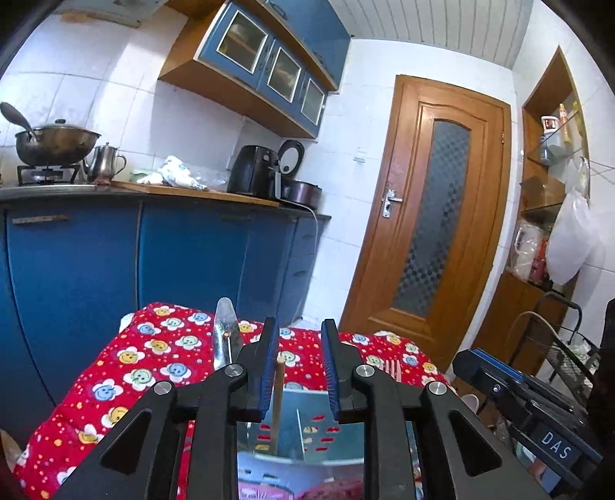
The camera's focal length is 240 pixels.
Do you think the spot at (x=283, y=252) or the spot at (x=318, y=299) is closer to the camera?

spot at (x=283, y=252)

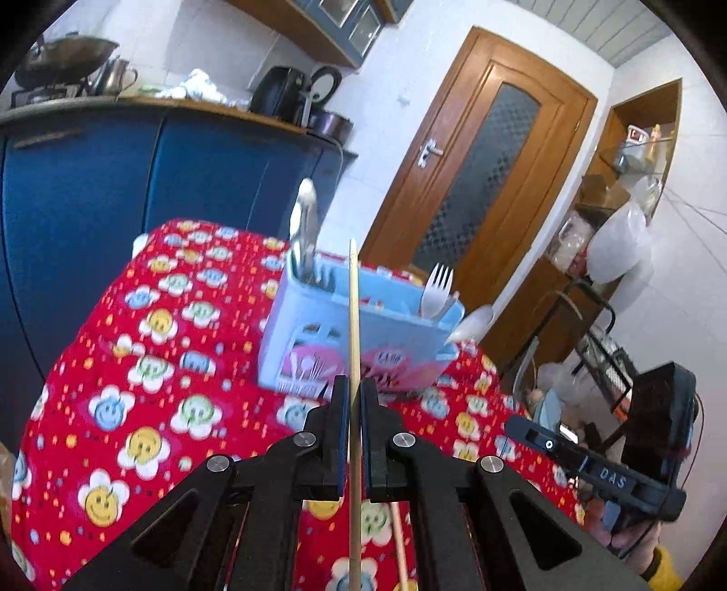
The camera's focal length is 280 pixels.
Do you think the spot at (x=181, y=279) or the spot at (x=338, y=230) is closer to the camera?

spot at (x=181, y=279)

